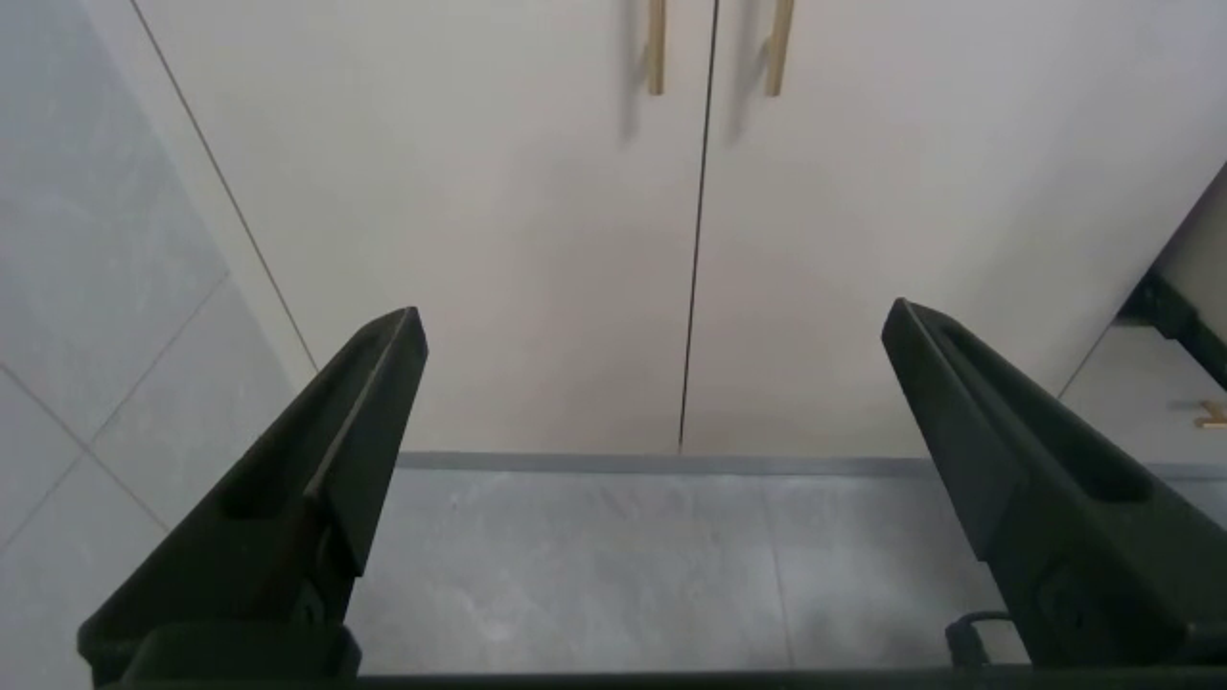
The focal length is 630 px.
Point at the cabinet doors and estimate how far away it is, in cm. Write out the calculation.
Position in the image: (863, 230)
Edges: (704, 228), (1178, 228)
Size in pixels = 1178 - 704 = 474 px
True size ≈ 40.4 cm
Depth = focal length · true size / size in pixels = 630 · 40.4 / 474 = 53.7 cm
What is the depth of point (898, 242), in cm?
55.0
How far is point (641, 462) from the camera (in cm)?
91.6
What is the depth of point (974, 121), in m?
0.468
